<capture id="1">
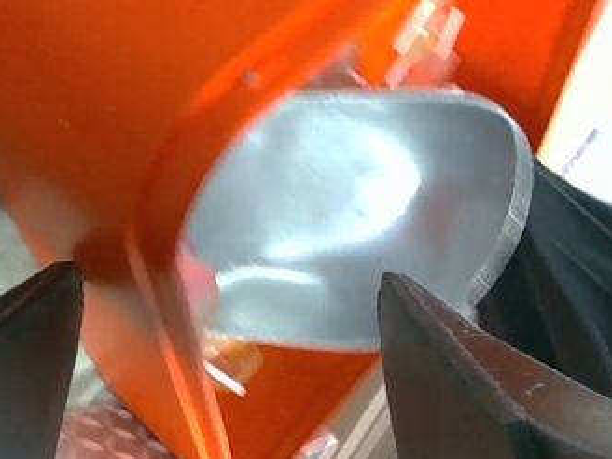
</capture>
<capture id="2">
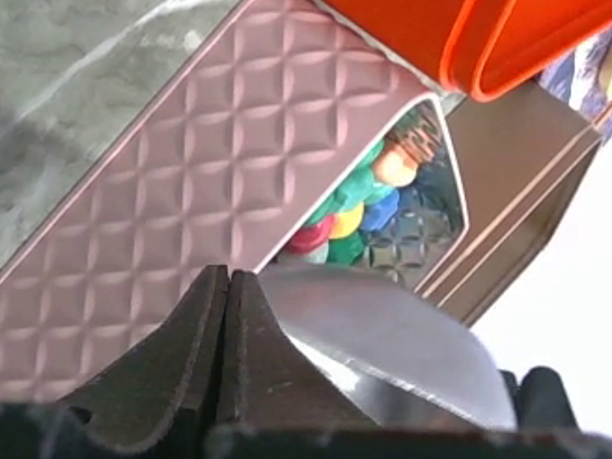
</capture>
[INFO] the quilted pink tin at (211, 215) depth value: 0.173 m
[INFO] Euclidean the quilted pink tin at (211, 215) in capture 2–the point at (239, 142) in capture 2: 0.019 m
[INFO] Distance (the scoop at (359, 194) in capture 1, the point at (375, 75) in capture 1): 0.072 m
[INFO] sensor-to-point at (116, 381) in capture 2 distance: 0.087 m
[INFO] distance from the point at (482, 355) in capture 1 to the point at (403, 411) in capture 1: 0.031 m
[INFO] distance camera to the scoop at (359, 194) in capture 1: 0.202 m
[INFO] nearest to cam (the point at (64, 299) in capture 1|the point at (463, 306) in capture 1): The point at (64, 299) in capture 1
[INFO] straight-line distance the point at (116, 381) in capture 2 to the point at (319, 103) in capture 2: 0.102 m
